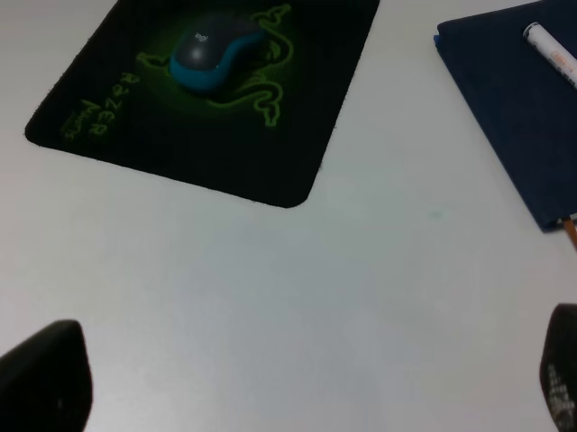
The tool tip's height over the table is 22.4 centimetres.
